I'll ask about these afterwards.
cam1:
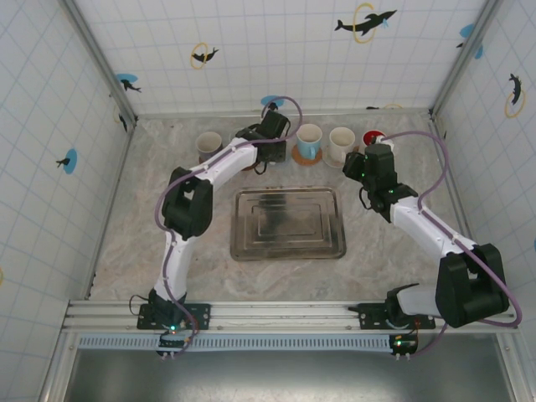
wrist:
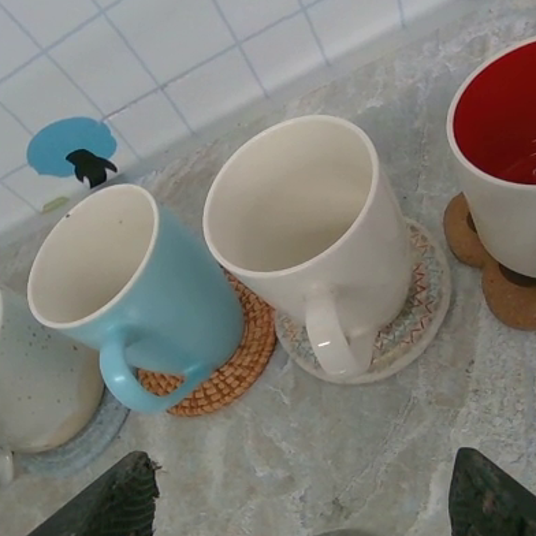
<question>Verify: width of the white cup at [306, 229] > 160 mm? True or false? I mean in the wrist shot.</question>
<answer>False</answer>
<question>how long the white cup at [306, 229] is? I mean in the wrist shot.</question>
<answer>111 mm</answer>
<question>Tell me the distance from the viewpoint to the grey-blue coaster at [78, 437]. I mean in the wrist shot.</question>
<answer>352 mm</answer>
